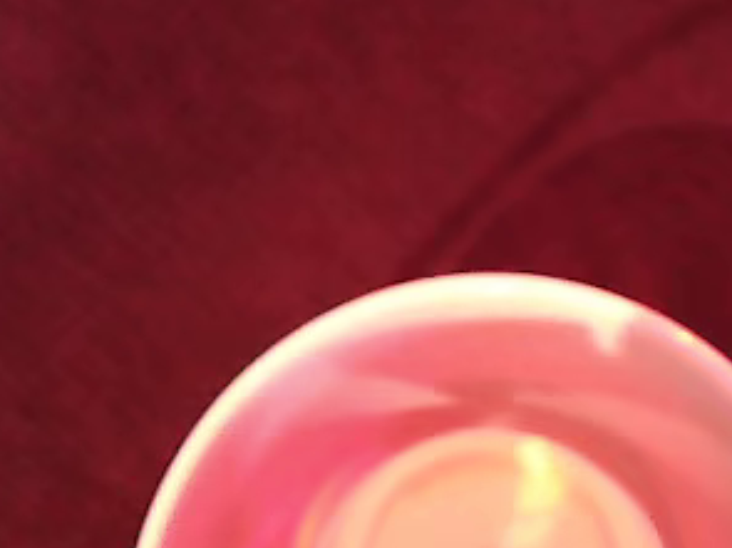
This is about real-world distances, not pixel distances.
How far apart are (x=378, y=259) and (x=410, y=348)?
7.6 centimetres

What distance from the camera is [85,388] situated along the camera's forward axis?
0.203 m

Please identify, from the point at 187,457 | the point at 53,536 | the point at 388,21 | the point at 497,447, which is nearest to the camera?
the point at 497,447

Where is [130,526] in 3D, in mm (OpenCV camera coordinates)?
(-41, 44, 196)

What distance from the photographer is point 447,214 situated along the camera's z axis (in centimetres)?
21.1

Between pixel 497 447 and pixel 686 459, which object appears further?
pixel 686 459

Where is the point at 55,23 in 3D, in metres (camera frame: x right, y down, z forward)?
(-0.057, -0.046, 0.219)

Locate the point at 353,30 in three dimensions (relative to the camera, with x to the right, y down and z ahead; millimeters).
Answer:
(-2, -46, 220)

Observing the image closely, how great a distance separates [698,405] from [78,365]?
0.117m

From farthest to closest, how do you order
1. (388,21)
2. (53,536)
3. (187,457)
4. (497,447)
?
(388,21), (53,536), (187,457), (497,447)

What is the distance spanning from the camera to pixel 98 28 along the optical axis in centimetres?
21.9

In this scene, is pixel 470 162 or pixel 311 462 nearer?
pixel 311 462

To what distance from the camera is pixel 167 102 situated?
216 mm

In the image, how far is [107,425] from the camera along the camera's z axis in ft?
0.659

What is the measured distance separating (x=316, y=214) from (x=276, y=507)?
0.080m

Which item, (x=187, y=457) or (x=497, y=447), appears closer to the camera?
(x=497, y=447)

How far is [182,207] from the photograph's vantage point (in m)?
0.211

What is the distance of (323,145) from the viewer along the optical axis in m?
0.214

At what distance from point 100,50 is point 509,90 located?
0.076 m

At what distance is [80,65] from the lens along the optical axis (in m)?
0.217

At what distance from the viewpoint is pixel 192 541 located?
0.416 ft

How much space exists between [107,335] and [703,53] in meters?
0.124
